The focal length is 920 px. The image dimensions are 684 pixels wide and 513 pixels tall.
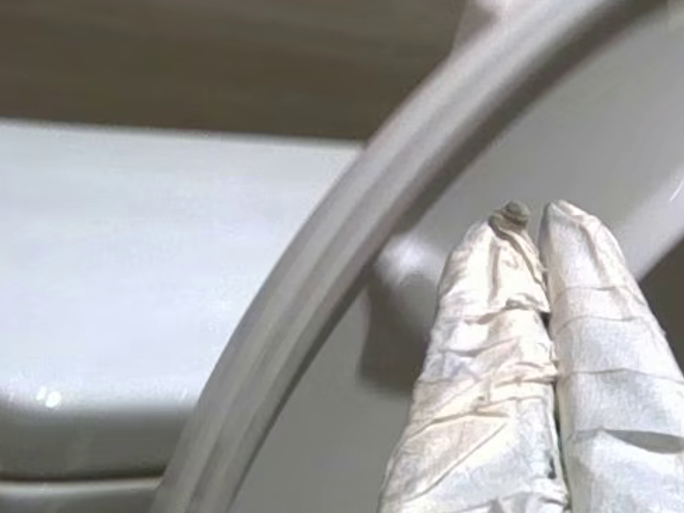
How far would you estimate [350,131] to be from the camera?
1.842 feet

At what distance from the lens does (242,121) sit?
53.4 centimetres

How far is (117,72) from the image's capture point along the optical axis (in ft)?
1.61

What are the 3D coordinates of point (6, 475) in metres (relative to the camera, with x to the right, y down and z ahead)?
(-0.089, 0.059, 0.252)

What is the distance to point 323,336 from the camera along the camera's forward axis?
0.22m

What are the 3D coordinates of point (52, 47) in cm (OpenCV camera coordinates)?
(-14.2, -10.4, 47.3)

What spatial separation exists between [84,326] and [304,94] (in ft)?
0.95

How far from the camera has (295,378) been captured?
0.23 meters

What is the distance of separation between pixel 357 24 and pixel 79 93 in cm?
15.5

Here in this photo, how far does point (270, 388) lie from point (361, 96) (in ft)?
1.16

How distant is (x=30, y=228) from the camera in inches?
12.58

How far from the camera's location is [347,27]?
20.63 inches

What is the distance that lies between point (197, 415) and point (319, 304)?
0.143 ft

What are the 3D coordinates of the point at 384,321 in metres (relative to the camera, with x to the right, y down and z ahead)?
(0.011, 0.016, 0.228)

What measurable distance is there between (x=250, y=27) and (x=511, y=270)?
419 millimetres

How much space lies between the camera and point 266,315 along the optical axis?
0.726 ft

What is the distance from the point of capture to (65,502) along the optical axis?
0.25 metres
